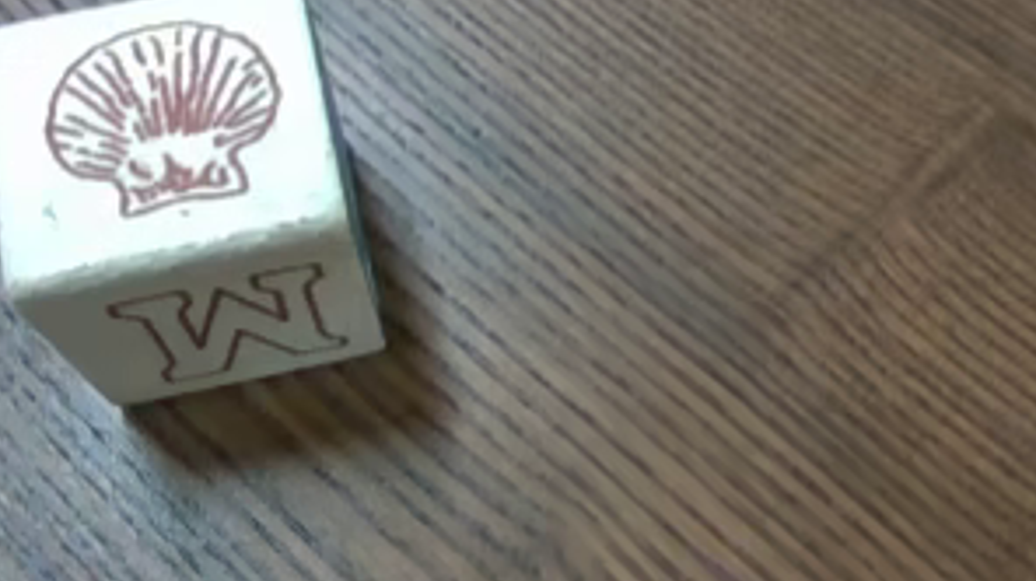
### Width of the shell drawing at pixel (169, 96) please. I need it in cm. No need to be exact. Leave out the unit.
2

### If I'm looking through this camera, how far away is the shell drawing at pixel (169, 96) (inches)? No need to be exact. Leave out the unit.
4

